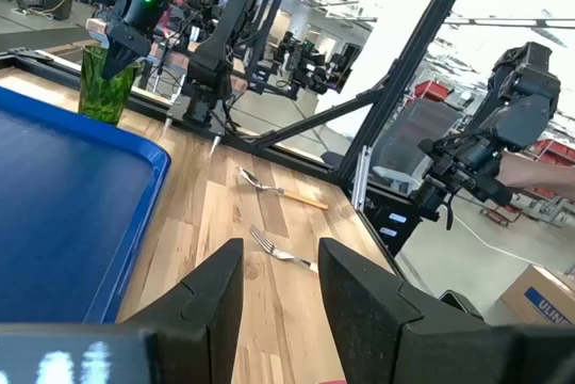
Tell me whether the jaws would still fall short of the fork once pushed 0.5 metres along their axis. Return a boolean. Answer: False
